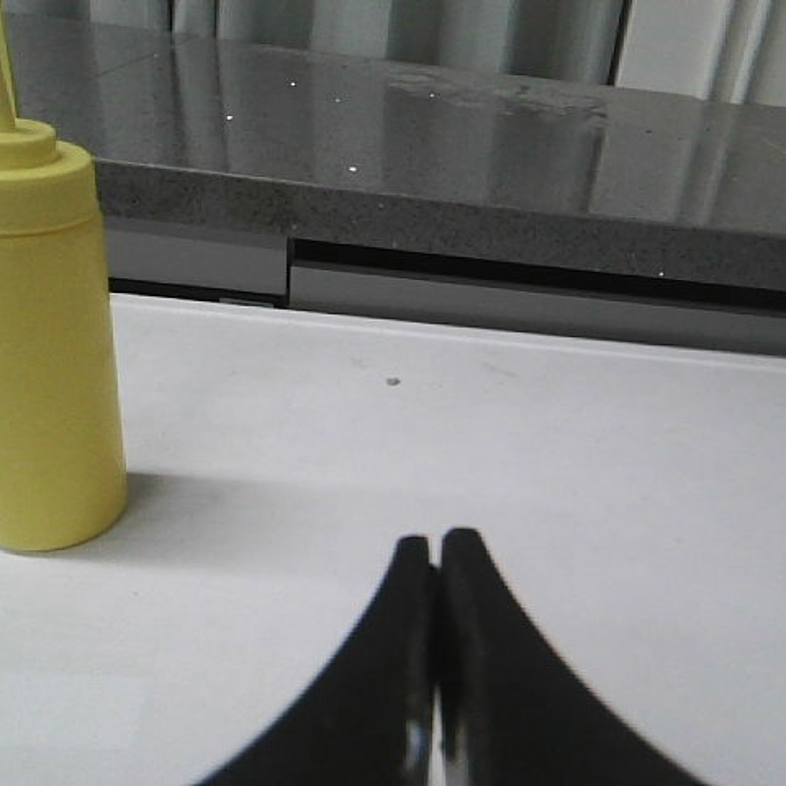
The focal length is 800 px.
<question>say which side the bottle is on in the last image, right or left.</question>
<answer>left</answer>
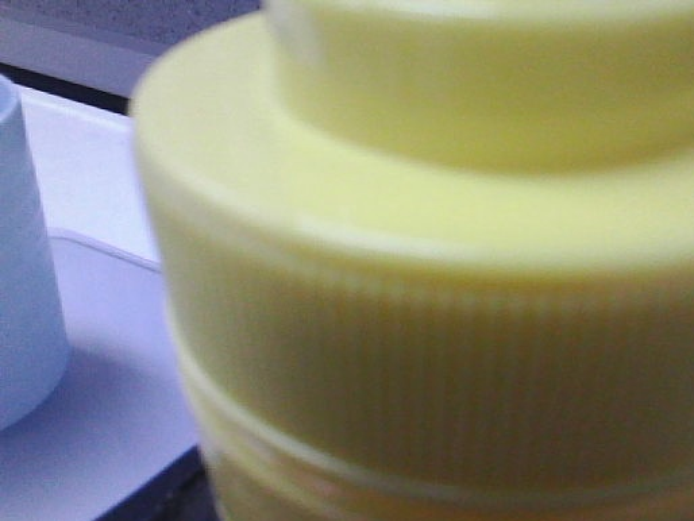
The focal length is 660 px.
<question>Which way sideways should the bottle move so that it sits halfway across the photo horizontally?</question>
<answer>left</answer>
